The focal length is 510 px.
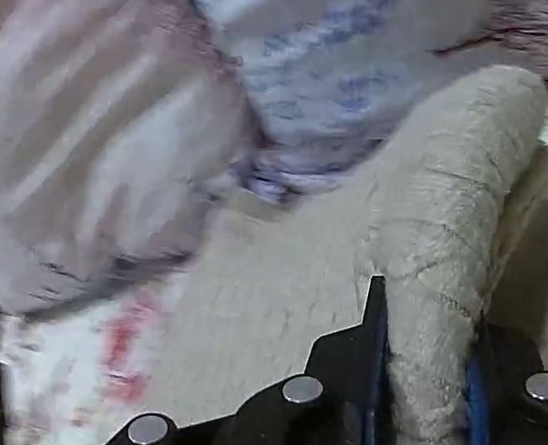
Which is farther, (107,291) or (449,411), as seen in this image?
(107,291)

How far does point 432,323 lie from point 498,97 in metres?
0.08

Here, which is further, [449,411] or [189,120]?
[189,120]

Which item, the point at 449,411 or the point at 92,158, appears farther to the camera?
the point at 92,158

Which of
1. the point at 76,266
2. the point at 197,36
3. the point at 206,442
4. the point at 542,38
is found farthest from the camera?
the point at 76,266

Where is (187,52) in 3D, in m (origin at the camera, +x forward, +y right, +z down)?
(0.307, -0.058, -0.102)

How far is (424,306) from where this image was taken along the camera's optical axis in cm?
9.8

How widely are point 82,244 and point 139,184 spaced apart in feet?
0.32

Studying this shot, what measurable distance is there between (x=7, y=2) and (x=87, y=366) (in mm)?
287

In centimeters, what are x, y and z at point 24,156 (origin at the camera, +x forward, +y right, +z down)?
(34.3, -18.7, -4.0)

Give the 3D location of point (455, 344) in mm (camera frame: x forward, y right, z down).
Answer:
(92, 33, 24)

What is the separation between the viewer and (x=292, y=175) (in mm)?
336

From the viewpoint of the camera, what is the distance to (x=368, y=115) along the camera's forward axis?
27.5 cm

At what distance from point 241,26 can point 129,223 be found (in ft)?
0.50

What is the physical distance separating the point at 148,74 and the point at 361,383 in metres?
0.27

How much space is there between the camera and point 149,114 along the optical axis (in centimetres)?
31.0

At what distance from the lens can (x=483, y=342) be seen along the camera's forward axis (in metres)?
0.09

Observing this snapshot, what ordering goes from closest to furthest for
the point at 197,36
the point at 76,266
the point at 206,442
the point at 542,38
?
1. the point at 206,442
2. the point at 542,38
3. the point at 197,36
4. the point at 76,266

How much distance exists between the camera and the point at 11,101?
32.3cm

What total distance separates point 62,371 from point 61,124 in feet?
0.80

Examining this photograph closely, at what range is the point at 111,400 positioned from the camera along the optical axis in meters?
0.36

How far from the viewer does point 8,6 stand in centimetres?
29.1

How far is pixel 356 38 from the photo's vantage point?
24.3 cm
